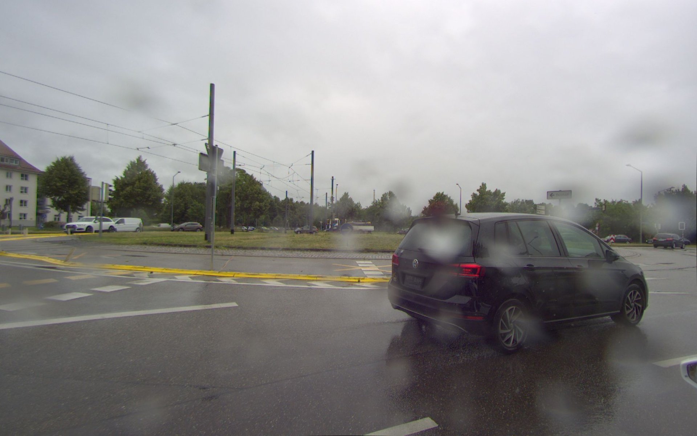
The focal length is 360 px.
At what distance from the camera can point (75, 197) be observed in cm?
5992

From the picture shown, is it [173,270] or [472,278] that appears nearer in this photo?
[472,278]

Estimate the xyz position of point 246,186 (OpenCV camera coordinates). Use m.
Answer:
(-20.96, -6.52, 71.41)

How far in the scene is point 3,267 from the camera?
852 centimetres

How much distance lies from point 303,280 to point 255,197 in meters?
66.7

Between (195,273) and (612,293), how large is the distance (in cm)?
816

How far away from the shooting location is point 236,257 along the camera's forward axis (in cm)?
1180

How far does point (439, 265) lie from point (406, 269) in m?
0.35

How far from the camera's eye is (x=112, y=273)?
7978mm

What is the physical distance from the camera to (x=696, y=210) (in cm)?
7204

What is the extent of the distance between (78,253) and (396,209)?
66.2 metres

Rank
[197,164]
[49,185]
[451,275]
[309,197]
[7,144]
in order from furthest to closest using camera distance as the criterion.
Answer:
[7,144]
[49,185]
[309,197]
[197,164]
[451,275]

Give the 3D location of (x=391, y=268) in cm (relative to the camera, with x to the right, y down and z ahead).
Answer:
(48, 54, 418)

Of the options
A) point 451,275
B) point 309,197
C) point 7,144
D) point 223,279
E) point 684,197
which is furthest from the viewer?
point 7,144

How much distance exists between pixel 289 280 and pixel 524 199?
1782cm

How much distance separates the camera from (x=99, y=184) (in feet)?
76.1

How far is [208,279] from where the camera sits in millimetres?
9290

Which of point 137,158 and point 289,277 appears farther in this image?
point 137,158

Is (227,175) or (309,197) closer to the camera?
(309,197)

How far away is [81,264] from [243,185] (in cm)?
6651

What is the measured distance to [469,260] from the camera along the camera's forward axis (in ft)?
12.1

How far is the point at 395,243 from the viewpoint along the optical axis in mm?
4203

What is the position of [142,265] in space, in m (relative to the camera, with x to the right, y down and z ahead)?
(-5.27, 1.10, 9.04)
